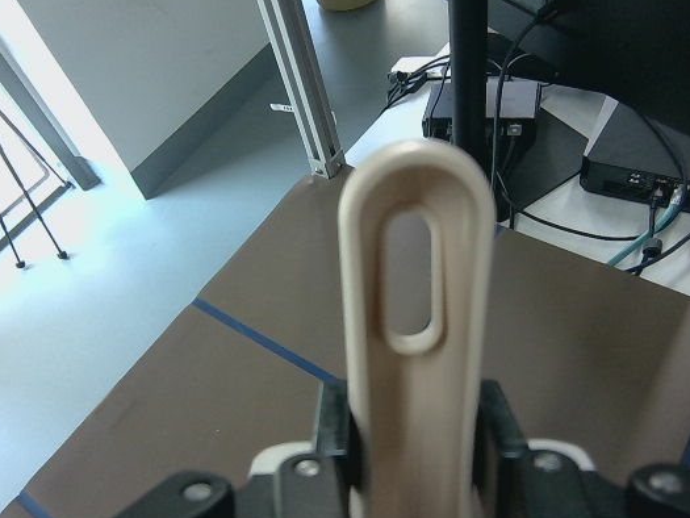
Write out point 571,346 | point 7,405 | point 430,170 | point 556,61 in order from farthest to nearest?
1. point 7,405
2. point 556,61
3. point 571,346
4. point 430,170

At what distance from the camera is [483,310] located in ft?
0.421

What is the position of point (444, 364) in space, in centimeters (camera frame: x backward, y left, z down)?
(-13.7, -2.2, 2.4)

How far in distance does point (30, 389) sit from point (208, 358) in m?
1.149

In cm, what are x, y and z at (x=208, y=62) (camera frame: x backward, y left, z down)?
(-189.3, 41.6, -60.0)

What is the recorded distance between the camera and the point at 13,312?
170.4cm

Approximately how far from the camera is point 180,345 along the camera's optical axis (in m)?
0.624

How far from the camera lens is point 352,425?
0.140 meters

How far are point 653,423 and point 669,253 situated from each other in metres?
0.205

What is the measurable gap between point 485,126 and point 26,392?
1332mm

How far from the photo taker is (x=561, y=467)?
106 millimetres

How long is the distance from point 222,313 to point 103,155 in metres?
1.377

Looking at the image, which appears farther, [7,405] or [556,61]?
[7,405]

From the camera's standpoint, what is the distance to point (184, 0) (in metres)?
1.746

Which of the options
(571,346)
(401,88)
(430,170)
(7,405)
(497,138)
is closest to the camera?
(430,170)

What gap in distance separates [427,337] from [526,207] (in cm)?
62.6

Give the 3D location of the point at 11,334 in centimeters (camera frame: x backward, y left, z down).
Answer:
(-165.7, 88.3, 20.0)

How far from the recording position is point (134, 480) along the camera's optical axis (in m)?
0.548

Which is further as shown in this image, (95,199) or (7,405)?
(95,199)

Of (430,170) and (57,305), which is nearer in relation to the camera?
(430,170)

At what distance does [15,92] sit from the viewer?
1.701 meters

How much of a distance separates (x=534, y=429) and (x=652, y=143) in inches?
15.00

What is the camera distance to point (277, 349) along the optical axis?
0.600 meters
